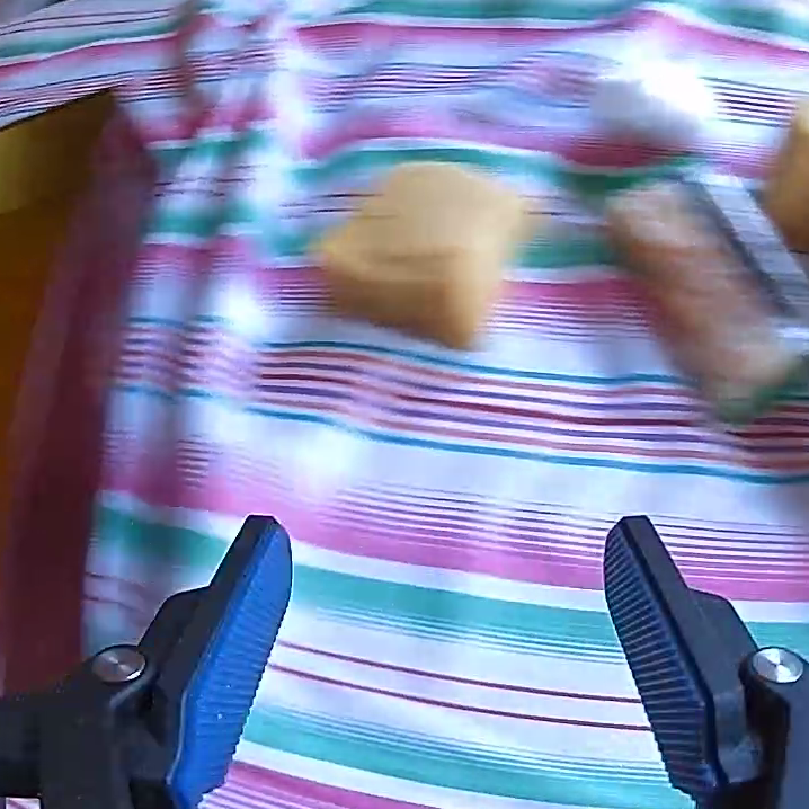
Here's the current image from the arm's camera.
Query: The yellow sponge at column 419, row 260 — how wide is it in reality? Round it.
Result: 0.06 m
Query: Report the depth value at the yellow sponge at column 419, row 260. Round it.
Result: 0.22 m
